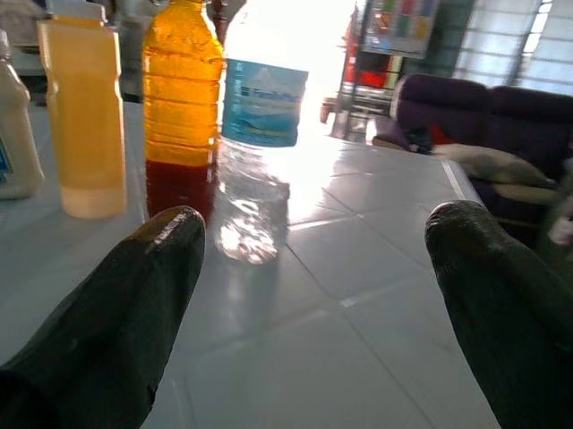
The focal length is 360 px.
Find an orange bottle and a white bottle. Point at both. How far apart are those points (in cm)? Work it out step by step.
Orange bottle: pixel (182, 55), depth ≈ 26.9 cm
White bottle: pixel (260, 105), depth ≈ 24.7 cm
Offset in the image plane ≈ 7.3 cm
Depth offset = 26.9 - 24.7 = 2.2 cm
Distance = √(offset in the image plane² + depth offset²) = √(7.3² + 2.2²) = 7.6 cm
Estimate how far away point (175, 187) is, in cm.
30.4
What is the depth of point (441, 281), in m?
0.092
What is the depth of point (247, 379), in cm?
18.5
